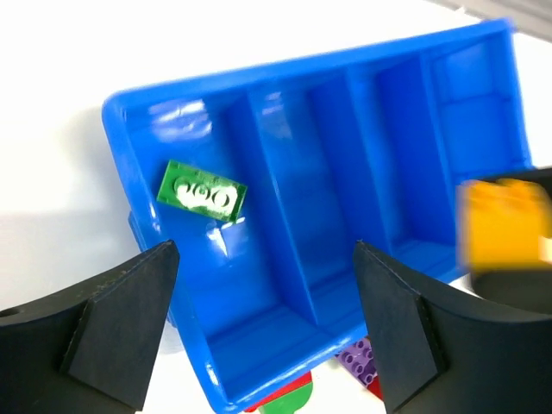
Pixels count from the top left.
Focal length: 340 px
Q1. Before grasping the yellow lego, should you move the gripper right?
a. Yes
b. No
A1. a.

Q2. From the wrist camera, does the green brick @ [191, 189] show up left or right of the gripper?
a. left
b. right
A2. a.

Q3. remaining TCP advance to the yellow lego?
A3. 0.8 centimeters

